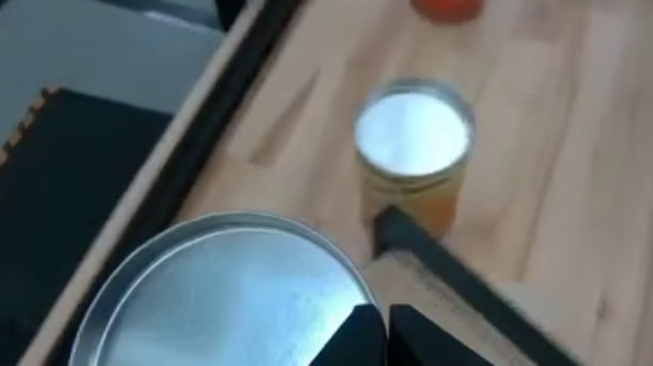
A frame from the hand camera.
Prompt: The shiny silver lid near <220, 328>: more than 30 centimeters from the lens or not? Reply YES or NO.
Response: NO.

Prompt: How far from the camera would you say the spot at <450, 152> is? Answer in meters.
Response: Approximately 0.311 meters.

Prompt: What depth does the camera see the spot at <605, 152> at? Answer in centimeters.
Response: Approximately 41.3 centimeters.

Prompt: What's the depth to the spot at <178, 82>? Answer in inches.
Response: Approximately 63.3 inches.

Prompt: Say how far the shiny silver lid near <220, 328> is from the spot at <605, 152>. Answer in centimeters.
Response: Approximately 37.5 centimeters.

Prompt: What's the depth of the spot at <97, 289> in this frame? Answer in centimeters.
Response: Approximately 37.3 centimeters.

